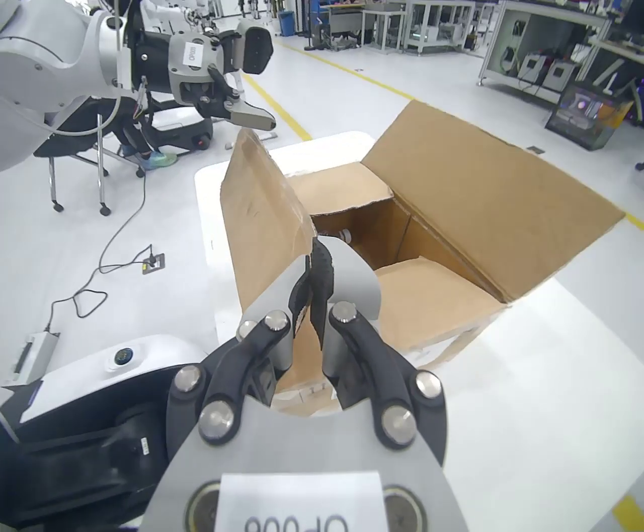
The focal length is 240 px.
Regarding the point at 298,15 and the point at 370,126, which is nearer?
the point at 370,126

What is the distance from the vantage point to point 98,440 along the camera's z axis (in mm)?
559

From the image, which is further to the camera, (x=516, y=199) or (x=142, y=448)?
(x=142, y=448)

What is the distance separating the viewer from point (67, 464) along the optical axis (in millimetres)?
491

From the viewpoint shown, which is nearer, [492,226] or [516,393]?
[492,226]

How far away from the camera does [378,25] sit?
13.990 ft

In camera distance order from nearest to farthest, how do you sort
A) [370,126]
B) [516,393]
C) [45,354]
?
[516,393] < [45,354] < [370,126]

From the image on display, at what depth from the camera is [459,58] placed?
3786mm

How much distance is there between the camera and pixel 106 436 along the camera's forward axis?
1.869 feet

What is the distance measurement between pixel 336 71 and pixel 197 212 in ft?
11.059

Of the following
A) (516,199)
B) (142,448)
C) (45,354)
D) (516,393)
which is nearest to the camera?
(516,199)

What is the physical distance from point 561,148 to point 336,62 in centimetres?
353.3

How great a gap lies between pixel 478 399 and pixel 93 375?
34.30 inches

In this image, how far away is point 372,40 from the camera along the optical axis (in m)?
4.516

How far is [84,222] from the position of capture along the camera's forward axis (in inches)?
62.25

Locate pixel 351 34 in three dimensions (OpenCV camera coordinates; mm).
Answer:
(819, -4460, 4591)

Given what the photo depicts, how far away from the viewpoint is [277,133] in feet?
7.382

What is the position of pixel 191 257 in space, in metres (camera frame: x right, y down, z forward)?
(-0.654, 0.000, 1.317)

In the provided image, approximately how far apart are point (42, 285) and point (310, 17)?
663.7 cm

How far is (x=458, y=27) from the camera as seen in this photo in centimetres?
386.6

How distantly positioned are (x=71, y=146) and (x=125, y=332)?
4.154 feet

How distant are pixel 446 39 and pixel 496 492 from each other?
597.1cm

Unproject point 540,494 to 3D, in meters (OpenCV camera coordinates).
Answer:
(0.269, 0.276, 0.237)
